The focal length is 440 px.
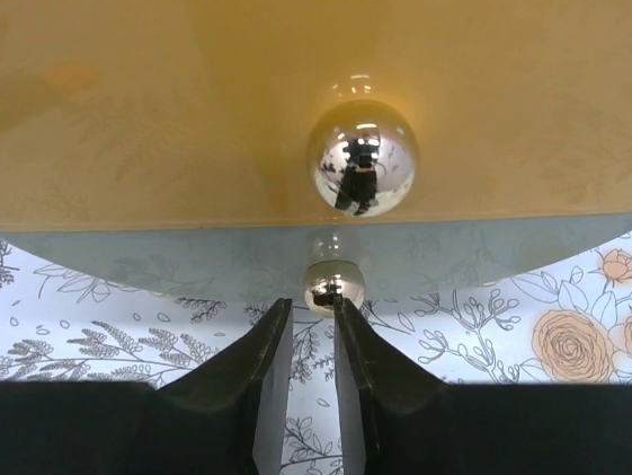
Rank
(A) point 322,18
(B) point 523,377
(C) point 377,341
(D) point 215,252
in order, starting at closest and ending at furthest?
(A) point 322,18 < (C) point 377,341 < (D) point 215,252 < (B) point 523,377

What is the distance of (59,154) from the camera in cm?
10.4

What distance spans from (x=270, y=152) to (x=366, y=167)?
2.6cm

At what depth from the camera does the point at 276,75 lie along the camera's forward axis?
8.8cm

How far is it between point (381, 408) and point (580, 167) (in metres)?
0.090

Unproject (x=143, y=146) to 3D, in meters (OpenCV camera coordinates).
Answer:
(-0.040, -0.021, 0.103)

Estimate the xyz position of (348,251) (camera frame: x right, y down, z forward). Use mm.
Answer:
(10, 4, 143)

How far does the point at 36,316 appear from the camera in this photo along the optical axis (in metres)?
0.213

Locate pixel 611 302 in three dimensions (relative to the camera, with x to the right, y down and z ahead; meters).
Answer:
(0.150, 0.033, 0.222)

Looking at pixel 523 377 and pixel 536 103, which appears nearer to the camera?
pixel 536 103

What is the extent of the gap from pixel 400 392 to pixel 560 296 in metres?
0.187

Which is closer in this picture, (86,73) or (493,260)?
(86,73)

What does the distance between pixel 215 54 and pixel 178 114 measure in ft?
0.058

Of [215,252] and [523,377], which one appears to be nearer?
[215,252]

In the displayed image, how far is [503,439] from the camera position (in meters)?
0.031

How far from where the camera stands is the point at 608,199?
12.3cm

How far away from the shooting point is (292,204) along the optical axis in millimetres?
121

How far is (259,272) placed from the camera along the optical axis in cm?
15.6

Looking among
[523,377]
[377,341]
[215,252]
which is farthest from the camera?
[523,377]

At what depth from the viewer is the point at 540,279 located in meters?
0.228

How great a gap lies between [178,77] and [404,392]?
0.073 m

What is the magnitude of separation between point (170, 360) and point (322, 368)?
7.1cm

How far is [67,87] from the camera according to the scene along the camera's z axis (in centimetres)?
9.0
